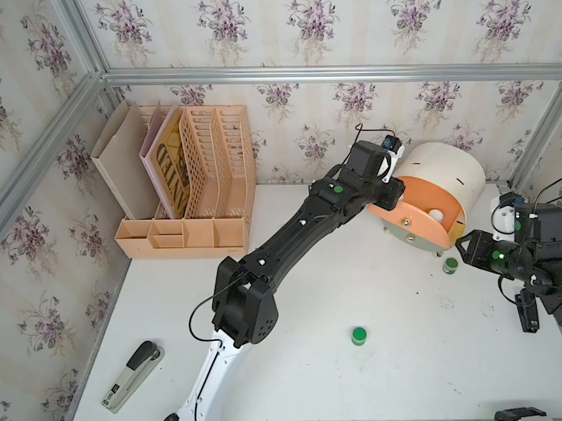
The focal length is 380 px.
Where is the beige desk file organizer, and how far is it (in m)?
(205, 175), 1.217 m
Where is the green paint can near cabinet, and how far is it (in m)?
(449, 267), 1.002 m
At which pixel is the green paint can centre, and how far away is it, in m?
(359, 333), 0.881 m
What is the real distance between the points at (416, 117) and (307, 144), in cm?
33.0
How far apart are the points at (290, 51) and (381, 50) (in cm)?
22.8
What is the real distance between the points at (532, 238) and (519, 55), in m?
0.621
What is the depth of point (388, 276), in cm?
105.6
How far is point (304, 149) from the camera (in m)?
1.179
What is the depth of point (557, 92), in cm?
102.1
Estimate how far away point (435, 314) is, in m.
0.950
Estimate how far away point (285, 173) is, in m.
1.242
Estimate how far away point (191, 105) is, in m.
1.062
